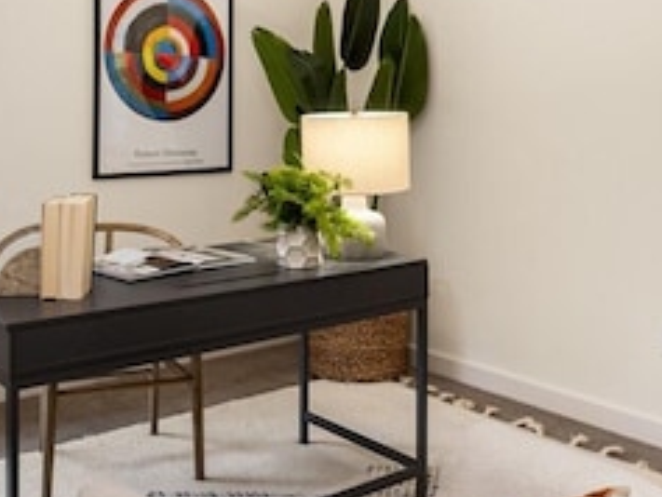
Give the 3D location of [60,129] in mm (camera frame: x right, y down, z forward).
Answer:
(-1134, -497, 3879)

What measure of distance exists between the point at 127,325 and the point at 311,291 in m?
0.57

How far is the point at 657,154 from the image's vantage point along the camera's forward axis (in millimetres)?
3431

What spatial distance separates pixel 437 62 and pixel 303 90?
0.60 m

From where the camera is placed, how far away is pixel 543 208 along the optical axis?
12.6ft

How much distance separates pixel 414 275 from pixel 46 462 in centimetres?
123

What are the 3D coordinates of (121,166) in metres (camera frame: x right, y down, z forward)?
(-0.92, -0.36, 4.09)

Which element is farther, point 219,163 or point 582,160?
point 219,163

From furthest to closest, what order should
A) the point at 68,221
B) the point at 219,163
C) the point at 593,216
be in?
1. the point at 219,163
2. the point at 593,216
3. the point at 68,221

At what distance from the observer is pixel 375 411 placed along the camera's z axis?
12.6 feet

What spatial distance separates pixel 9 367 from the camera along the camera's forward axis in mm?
2051

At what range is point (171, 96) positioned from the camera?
420cm

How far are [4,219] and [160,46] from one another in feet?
3.36

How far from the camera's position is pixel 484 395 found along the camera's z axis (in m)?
4.08

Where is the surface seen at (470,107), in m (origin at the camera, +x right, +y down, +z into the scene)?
(0.59, -0.61, 4.06)

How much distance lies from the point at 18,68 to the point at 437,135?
5.96 feet

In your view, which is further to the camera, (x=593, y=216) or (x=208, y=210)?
(x=208, y=210)

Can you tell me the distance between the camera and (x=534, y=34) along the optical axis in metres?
3.76

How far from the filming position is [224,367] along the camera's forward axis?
437 cm

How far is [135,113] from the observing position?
4105 millimetres

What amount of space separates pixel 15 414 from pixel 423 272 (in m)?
1.30

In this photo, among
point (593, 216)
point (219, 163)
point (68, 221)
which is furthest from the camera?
point (219, 163)
